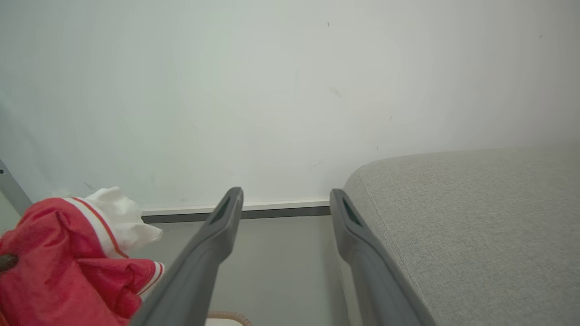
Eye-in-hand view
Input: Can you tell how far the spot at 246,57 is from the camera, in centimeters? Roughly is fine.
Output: 58 centimeters
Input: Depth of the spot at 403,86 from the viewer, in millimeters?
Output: 603 millimeters
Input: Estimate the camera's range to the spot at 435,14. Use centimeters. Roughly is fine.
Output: 51 centimeters
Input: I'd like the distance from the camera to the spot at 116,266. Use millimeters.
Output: 210 millimeters
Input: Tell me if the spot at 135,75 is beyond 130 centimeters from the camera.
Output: No
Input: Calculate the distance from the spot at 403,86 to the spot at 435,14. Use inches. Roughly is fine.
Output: 7 inches
